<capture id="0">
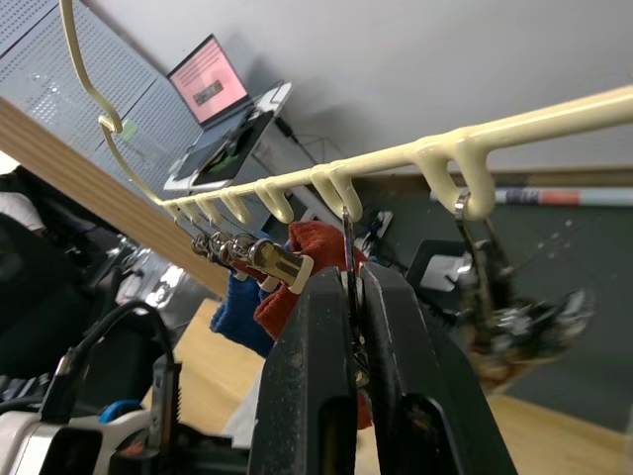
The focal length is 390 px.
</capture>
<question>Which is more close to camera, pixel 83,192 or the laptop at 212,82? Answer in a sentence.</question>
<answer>Comparing pixel 83,192 with the laptop at 212,82, the nearer to the camera is pixel 83,192.</answer>
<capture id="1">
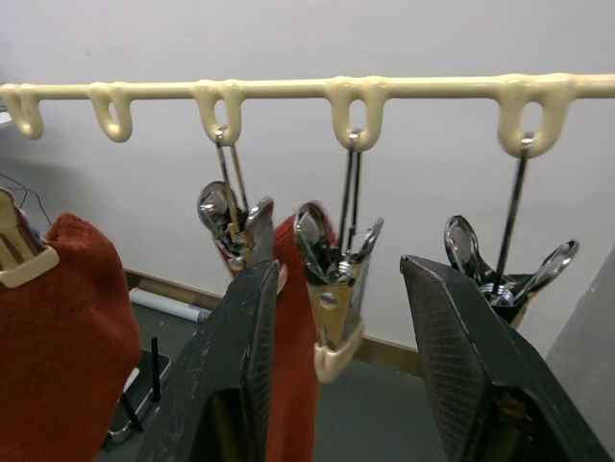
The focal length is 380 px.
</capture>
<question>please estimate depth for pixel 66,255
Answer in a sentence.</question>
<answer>In this image, the depth of pixel 66,255 is roughly 188 mm.</answer>
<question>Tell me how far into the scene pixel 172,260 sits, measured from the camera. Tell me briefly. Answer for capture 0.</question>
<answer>Measured from the camera, pixel 172,260 is 533 mm away.</answer>
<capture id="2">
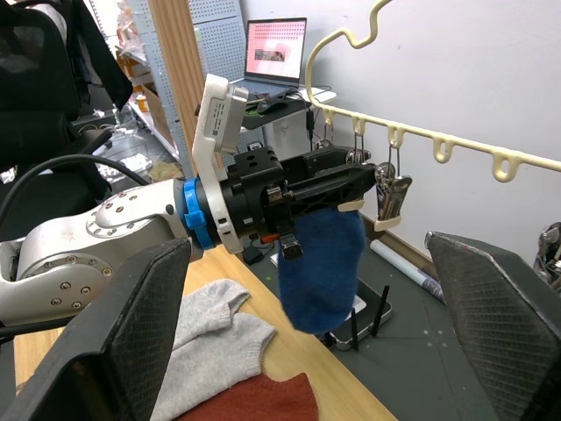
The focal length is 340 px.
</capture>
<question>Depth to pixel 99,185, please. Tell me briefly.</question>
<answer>Pixel 99,185 is at a depth of 1189 mm.</answer>
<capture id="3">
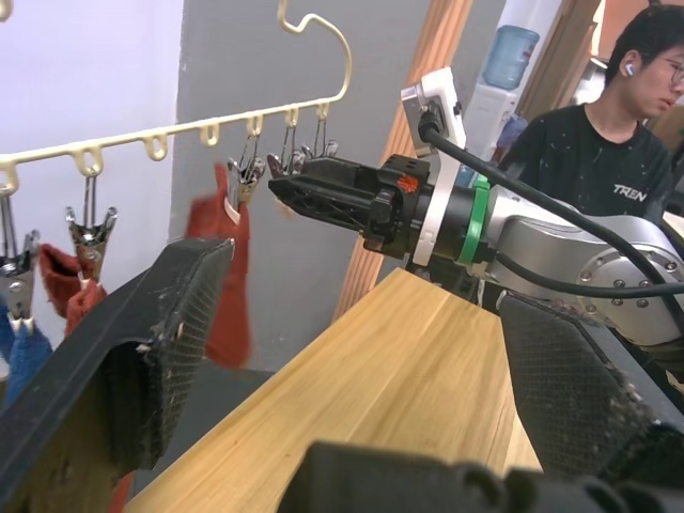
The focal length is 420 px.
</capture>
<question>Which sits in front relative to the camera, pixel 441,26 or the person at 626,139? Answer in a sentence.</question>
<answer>Pixel 441,26 and the person at 626,139 differ in depth, and the closer of them is pixel 441,26.</answer>
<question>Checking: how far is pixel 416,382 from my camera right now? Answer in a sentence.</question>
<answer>The estimated depth of pixel 416,382 from the camera is 464 mm.</answer>
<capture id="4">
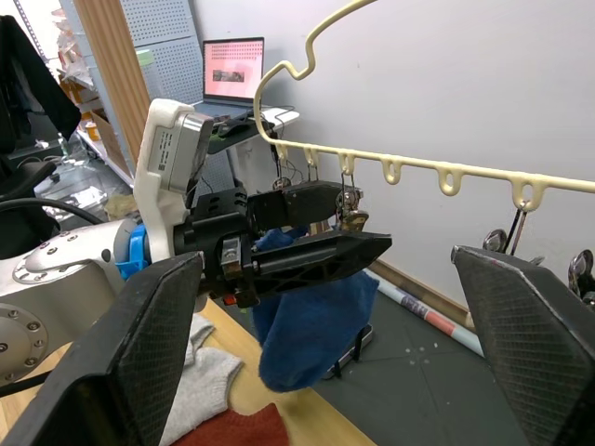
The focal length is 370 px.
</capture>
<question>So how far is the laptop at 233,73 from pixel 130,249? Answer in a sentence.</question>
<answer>The vector from the laptop at 233,73 to pixel 130,249 has a length of 1298 mm.</answer>
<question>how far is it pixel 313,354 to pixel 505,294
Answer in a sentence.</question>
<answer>The real-world distance between pixel 313,354 and pixel 505,294 is approximately 260 mm.</answer>
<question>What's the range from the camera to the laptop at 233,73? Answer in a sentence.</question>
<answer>The photo places the laptop at 233,73 at a depth of 1362 mm.</answer>
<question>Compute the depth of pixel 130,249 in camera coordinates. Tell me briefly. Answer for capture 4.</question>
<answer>The distance between the lens and pixel 130,249 is 205 mm.</answer>
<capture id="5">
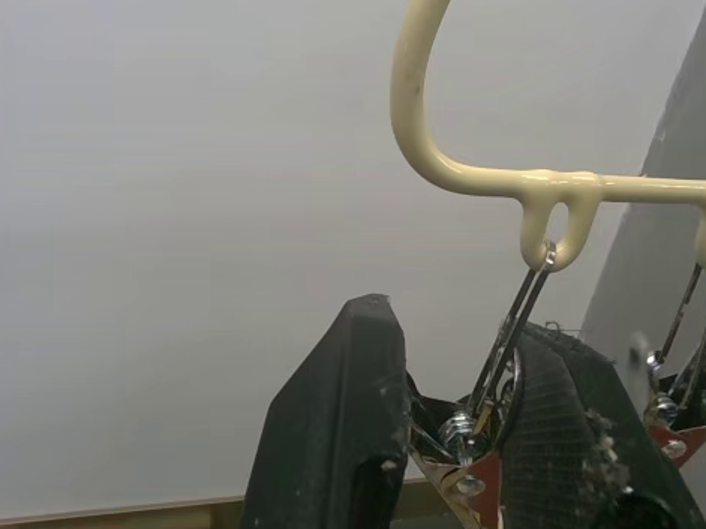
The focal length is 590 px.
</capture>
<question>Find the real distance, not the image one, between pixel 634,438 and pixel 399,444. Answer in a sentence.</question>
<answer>The actual distance between pixel 634,438 and pixel 399,444 is close to 28 mm.</answer>
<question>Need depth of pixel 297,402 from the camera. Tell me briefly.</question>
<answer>The depth of pixel 297,402 is 72 mm.</answer>
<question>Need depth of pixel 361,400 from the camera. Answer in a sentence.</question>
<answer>The estimated depth of pixel 361,400 from the camera is 70 mm.</answer>
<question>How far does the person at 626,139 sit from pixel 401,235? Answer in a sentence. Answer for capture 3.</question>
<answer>The vector from pixel 401,235 to the person at 626,139 has a length of 952 mm.</answer>
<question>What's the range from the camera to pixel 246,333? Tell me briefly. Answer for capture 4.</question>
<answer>The depth of pixel 246,333 is 432 mm.</answer>
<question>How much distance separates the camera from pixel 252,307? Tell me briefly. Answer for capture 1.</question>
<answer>The distance between the lens and pixel 252,307 is 75 mm.</answer>
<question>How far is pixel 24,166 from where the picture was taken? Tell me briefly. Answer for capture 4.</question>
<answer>Pixel 24,166 sits 1079 mm from the camera.</answer>
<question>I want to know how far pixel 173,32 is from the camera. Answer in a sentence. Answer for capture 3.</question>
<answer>From the look of it, pixel 173,32 is 880 mm from the camera.</answer>
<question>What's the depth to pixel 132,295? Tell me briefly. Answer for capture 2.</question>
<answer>The z-distance from the camera to pixel 132,295 is 69 mm.</answer>
